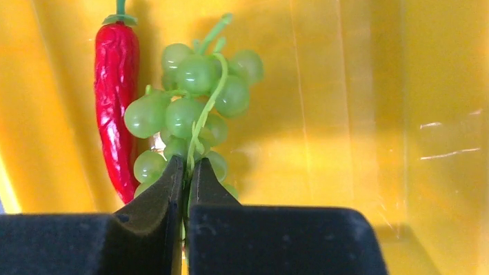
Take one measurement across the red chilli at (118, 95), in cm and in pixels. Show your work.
Physical size ≈ 2.3 cm
Endpoints: (95, 95), (135, 95)
Size in pixels = 135 − 95 = 40 px
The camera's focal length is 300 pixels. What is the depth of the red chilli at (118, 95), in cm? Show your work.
Depth = focal length × physical size / size in pixels = 300 × 2.3 / 40 = 17.2 cm
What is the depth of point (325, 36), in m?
0.174
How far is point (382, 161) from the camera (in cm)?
18.9
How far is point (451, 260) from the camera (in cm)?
15.7
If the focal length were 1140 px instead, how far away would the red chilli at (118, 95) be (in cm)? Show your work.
Depth = focal length × physical size / size in pixels = 1140 × 2.3 / 40 = 65.5 cm
